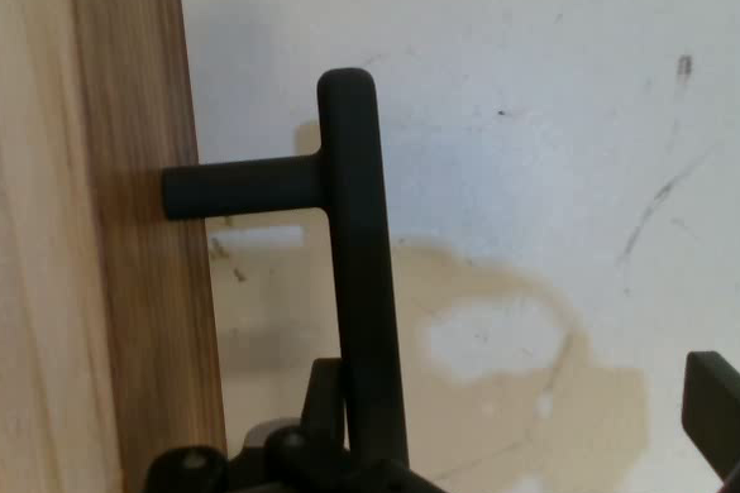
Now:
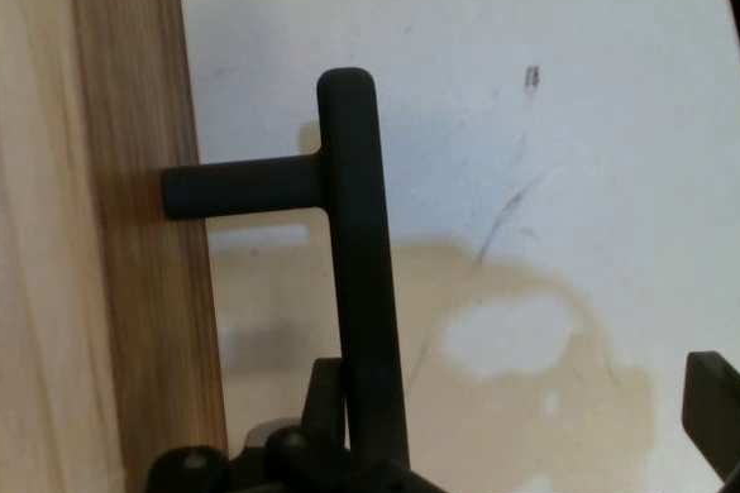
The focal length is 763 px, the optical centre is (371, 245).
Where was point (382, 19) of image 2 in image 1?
[535, 3]
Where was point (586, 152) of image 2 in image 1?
[738, 137]
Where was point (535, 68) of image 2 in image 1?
[688, 58]
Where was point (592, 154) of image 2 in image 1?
out of view
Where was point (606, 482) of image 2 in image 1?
out of view
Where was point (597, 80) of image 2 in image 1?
out of view
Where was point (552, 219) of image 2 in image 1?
[703, 204]
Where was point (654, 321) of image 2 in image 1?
out of view
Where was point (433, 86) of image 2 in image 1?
[585, 70]
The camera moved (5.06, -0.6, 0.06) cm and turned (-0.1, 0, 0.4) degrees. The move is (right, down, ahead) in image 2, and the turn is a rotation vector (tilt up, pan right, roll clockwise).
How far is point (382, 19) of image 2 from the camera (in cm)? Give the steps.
In image 1: (535, 3)
Lens distortion: small
Without the rotation = (535, 3) rotated by (0.1, 0, -0.4) degrees = (533, 0)
Disparity in x = 533 − 382 = 151 px
Pixels from centre = 533 − 371 = 162 px
Depth = (focal length × move right − pixels from centre × move ahead) ÷ disparity = (763 × 5.06 − 162 × 0.06) ÷ 151 = (3860.78 − 9.72) ÷ 151 = 3851.06 ÷ 151 = 25.5 cm
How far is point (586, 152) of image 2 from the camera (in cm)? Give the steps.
In image 1: (738, 137)
Lens distortion: small
Without the rotation = (738, 137) rotated by (0.1, 0, -0.4) degrees = (737, 133)
Disparity in x = 737 − 586 = 151 px
Pixels from centre = 737 − 371 = 366 px
Depth = (focal length × move right − pixels from centre × move ahead) ÷ disparity = (763 × 5.06 − 366 × 0.06) ÷ 151 = (3860.78 − 21.96) ÷ 151 = 3838.82 ÷ 151 = 25.4 cm
